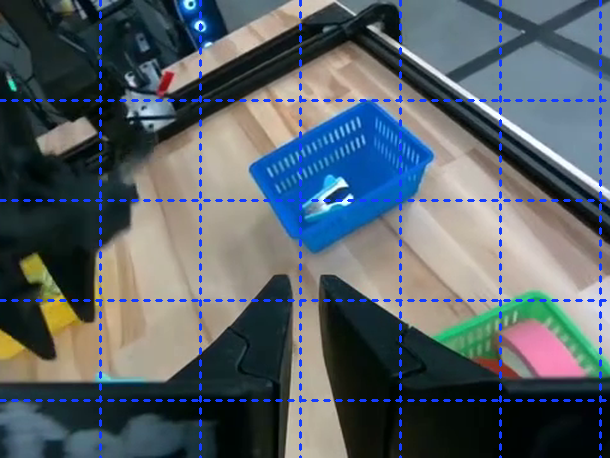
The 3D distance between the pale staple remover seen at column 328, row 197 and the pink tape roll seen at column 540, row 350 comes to 0.247 metres.
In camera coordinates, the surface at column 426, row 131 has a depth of 0.489 metres.
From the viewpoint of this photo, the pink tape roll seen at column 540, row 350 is 0.275 metres away.
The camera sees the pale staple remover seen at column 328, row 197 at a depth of 0.456 metres.
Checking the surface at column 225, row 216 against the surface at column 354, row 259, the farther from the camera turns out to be the surface at column 225, row 216.
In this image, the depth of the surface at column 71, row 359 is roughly 0.422 metres.
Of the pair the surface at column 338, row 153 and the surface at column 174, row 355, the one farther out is the surface at column 338, row 153.
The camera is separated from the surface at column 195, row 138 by 0.580 metres.
